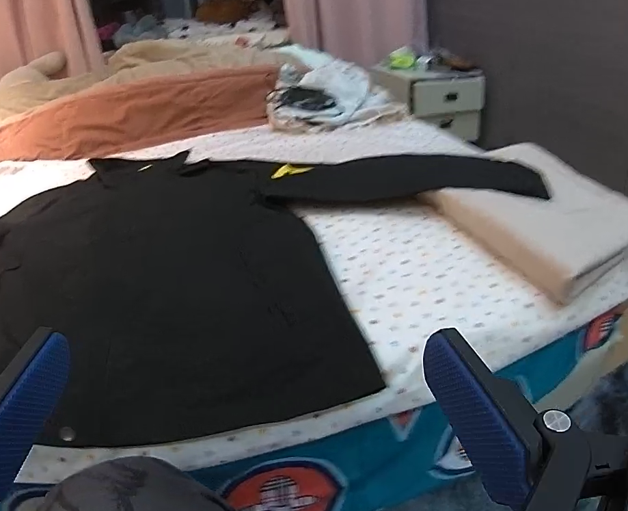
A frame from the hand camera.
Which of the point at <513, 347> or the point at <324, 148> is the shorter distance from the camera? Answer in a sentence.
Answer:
The point at <513, 347> is nearer.
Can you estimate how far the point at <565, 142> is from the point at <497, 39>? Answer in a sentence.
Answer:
They're about 52.8 cm apart.
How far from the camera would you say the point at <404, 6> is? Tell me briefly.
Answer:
About 177.3 cm from the camera.
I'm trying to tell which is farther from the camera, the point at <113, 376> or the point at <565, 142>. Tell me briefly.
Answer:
The point at <565, 142>, by depth.
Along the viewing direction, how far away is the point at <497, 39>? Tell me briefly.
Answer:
Around 150.6 cm.
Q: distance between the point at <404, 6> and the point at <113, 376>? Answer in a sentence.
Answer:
My estimate is 203.5 cm.
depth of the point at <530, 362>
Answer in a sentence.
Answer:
It's 38.5 cm away.
